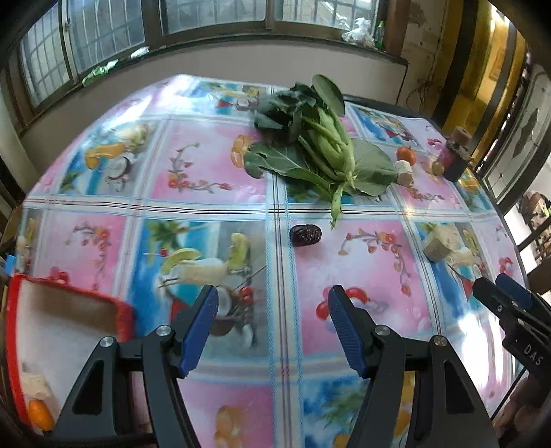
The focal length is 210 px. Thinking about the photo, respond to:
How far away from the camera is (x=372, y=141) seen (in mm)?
281

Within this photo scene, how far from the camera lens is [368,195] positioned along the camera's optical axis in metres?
0.217

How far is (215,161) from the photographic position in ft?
0.726

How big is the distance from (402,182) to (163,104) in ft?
1.131

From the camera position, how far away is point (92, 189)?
0.170 meters

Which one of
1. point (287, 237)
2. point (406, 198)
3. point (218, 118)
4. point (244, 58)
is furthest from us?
point (244, 58)

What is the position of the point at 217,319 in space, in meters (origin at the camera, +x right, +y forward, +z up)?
(-0.041, 0.143, -0.063)

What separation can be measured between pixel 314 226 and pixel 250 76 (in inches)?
38.60

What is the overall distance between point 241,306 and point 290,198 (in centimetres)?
11.4

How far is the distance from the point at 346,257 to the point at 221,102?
0.269 meters

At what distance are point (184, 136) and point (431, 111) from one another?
4.528 ft

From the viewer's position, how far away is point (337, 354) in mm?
131

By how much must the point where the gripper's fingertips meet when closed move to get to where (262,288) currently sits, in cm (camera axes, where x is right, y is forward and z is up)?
(-0.8, 2.7, -0.8)

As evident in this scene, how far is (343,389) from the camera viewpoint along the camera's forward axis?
4.56 inches

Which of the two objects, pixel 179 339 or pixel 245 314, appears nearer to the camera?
pixel 179 339

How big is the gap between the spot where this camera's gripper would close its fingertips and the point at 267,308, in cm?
2.8

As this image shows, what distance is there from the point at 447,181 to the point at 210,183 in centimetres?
34.9

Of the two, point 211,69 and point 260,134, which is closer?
point 260,134

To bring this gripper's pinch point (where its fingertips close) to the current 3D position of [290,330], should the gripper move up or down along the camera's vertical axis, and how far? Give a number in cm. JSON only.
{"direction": "down", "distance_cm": 3.5}

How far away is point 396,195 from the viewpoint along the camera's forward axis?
221mm

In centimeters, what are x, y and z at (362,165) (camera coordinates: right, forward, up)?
(11.0, 23.5, 8.2)

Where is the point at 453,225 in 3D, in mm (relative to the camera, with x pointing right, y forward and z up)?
(231, 200, 9)

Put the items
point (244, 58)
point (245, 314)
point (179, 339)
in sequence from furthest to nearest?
1. point (244, 58)
2. point (245, 314)
3. point (179, 339)

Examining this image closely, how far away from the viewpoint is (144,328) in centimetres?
13.3

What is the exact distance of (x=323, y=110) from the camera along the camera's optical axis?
0.767 feet

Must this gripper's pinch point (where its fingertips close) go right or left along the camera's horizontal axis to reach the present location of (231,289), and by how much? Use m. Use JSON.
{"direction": "left", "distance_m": 0.031}
